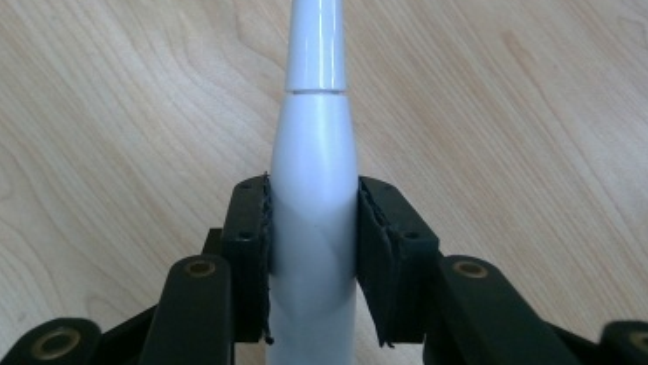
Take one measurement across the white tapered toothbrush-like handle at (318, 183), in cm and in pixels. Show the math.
Actual size ≈ 2.1 cm
Edges: (271, 182), (356, 184)
Size in pixels = √((356 − 271)² + (184 − 182)²) = 85 px
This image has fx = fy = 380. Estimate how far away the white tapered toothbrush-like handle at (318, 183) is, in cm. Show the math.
Depth = focal length × actual size / size in pixels = 380 × 2.1 / 85 = 9.4 cm
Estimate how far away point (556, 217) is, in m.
0.175
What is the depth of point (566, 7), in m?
0.187
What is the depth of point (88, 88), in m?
0.163
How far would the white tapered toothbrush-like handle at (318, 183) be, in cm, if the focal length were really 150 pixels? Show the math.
Depth = focal length × actual size / size in pixels = 150 × 2.1 / 85 = 3.7 cm
